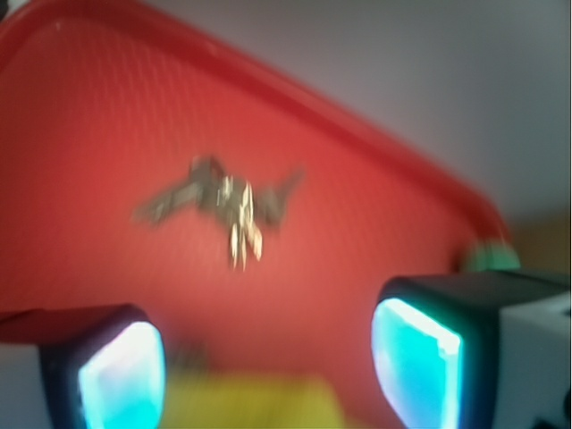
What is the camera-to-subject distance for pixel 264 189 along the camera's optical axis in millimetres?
202

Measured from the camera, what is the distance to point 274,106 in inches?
8.37

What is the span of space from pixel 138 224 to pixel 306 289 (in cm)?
11.4

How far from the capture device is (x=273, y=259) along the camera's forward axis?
0.638 feet

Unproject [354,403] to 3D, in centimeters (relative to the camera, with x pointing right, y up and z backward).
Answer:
(5.5, -12.3, -18.9)

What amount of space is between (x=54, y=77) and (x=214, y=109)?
0.105m

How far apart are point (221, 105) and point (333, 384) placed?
0.667 ft

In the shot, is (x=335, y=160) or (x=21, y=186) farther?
(x=335, y=160)

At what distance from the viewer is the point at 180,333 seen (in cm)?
17.0

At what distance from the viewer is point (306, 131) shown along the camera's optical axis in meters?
0.218

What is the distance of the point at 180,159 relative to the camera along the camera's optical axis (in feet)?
0.623

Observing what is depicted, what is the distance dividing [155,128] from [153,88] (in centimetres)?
2.9

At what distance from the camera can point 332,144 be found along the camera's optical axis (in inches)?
8.78

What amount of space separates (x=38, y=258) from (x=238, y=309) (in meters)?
0.117

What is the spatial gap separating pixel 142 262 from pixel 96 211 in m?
0.041

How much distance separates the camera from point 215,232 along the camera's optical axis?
187 mm

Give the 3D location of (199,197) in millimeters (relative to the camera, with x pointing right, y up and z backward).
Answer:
(-46, 13, -189)

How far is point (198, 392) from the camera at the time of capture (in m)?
0.157

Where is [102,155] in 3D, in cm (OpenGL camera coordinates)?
(-10.4, 3.9, -17.7)

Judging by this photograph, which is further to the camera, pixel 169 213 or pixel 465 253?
pixel 465 253
